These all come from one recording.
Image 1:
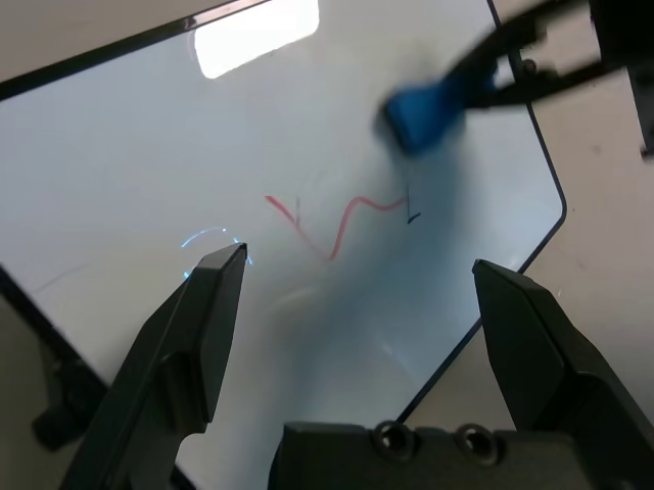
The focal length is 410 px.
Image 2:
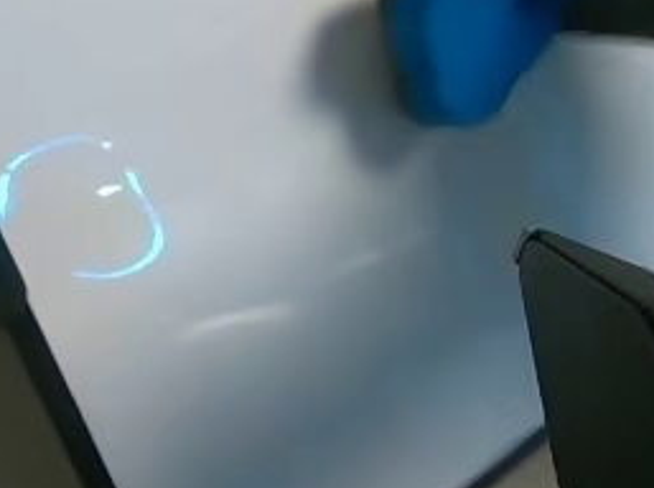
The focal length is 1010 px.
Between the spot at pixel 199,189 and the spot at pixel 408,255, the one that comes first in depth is the spot at pixel 199,189.
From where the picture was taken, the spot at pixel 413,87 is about 22.0 cm away.
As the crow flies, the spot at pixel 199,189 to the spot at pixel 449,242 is 7.1 cm.
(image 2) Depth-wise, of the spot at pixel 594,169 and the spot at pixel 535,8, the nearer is the spot at pixel 535,8.
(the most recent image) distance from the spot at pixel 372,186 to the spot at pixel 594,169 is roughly 7.5 cm
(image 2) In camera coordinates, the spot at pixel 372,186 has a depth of 22.2 cm.
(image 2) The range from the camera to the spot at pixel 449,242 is 24.0 cm.
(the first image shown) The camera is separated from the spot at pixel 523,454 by 5.8 cm.
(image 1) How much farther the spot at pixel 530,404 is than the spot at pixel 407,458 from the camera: 3.2 cm.
